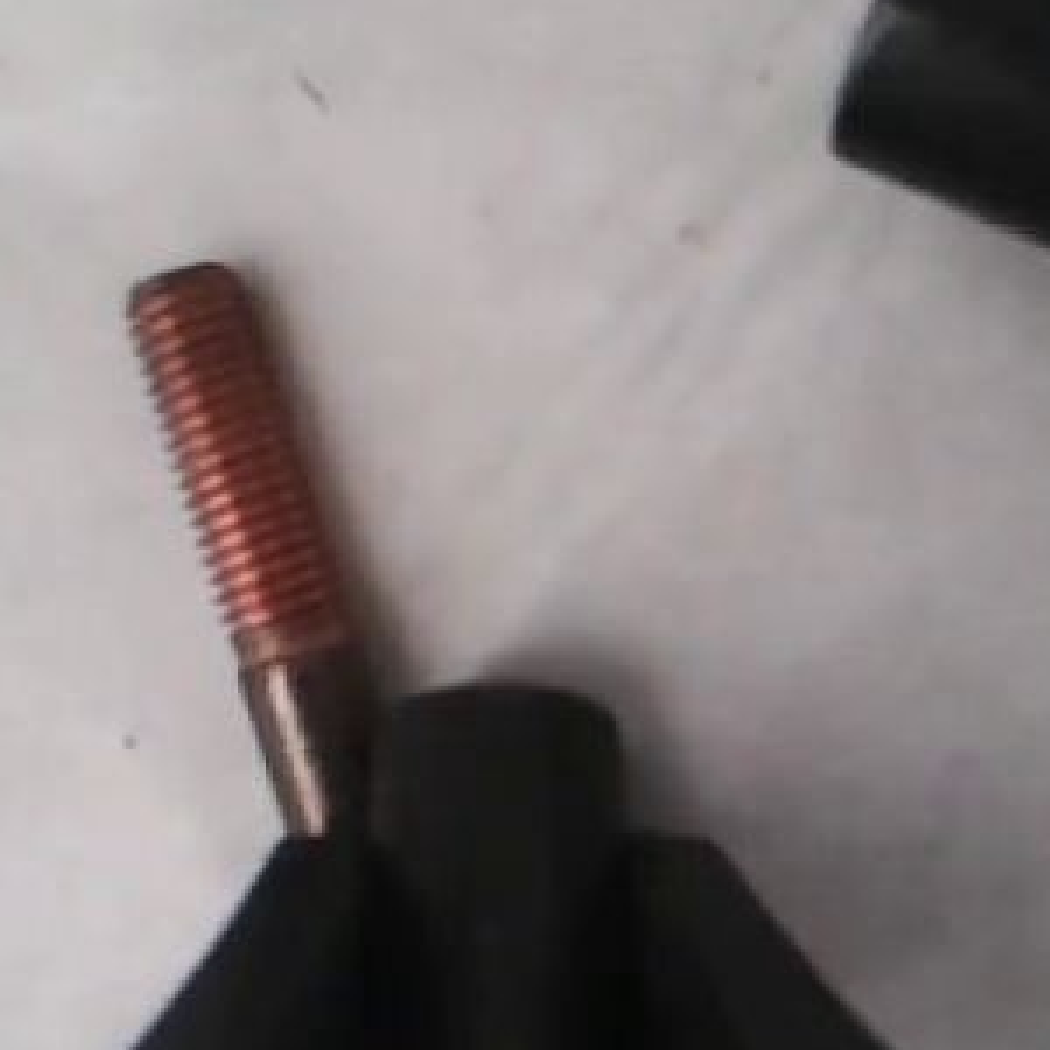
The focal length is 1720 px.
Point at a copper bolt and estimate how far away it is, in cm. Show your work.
Location: (201, 337)
Edges: (180, 270), (349, 815)
Apparent span = √((349 − 180)² + (815 − 270)²) = 571 px
Physical span ≈ 3.7 cm
Distance = focal length × physical span ÷ apparent span = 1720 × 3.7 ÷ 571 = 11.1 cm
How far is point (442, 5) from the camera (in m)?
0.110
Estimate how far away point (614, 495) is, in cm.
11.2
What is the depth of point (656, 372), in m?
0.110
